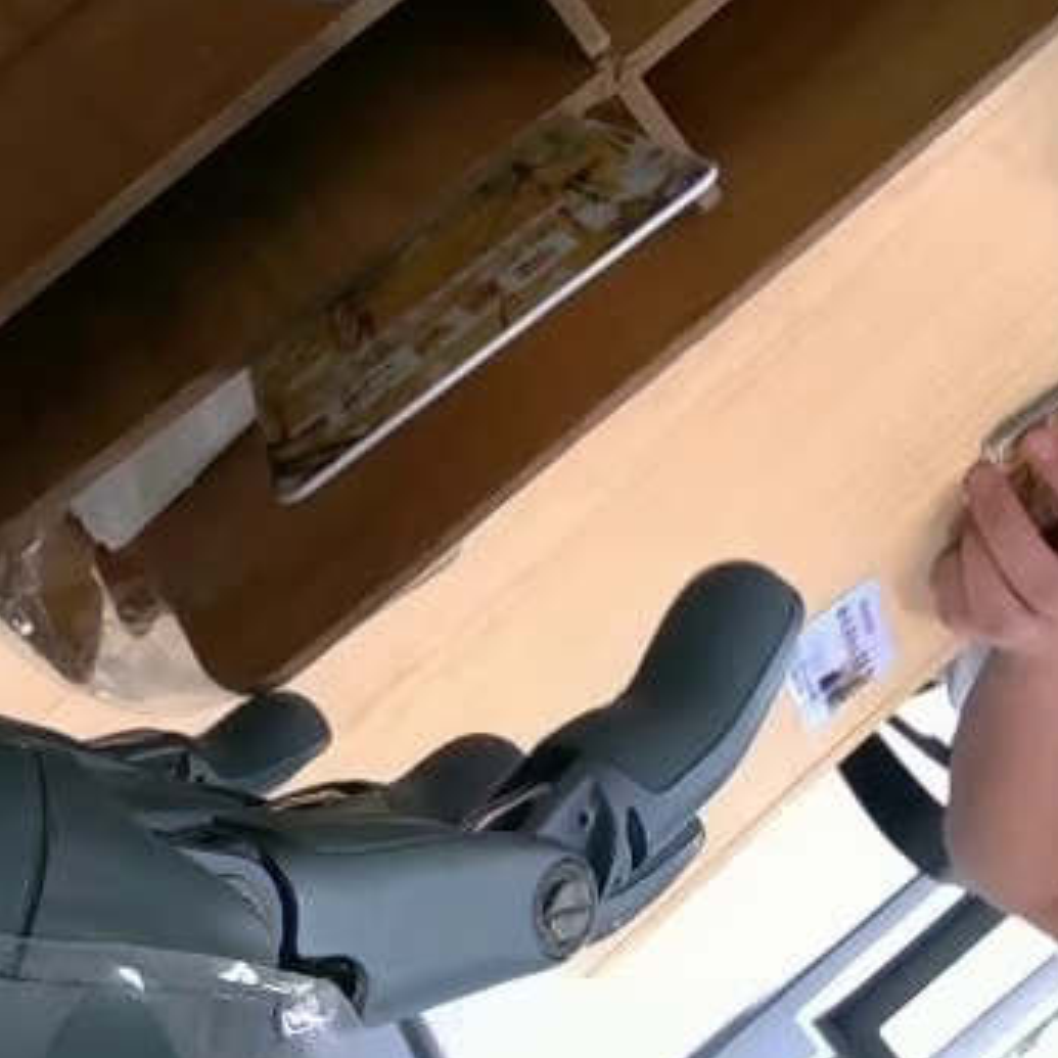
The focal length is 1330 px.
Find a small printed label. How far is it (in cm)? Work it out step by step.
Pixel: (847, 645)
Endpoints: (791, 695), (886, 617)
Size in the image = √((886 − 791)² + (695 − 617)²) = 123 px
Actual size ≈ 5.4 cm
Depth = focal length × actual size / size in the image = 1330 × 5.4 / 123 = 58.4 cm
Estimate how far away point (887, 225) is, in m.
0.419
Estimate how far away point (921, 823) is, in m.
1.043
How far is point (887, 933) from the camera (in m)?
3.354
